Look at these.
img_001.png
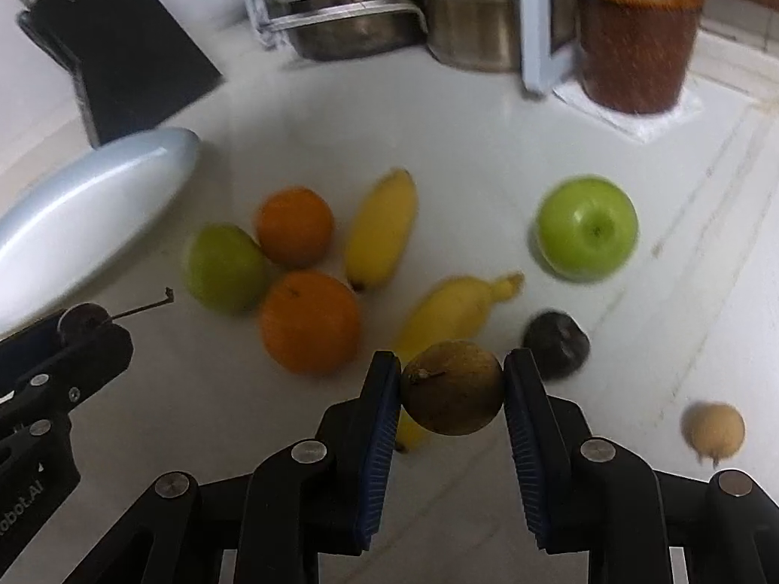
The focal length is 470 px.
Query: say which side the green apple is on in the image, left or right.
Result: right
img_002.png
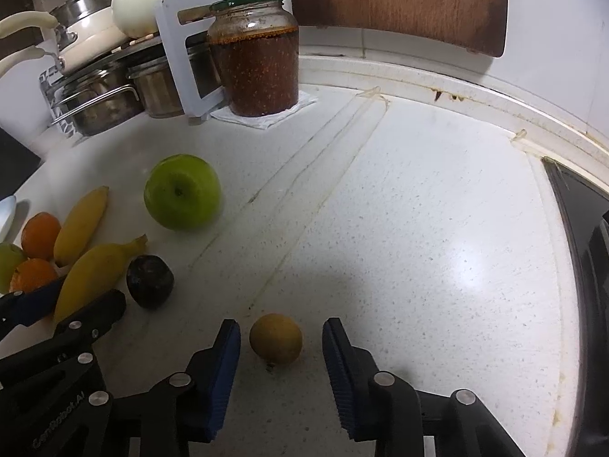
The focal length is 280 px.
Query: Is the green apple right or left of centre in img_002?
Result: left
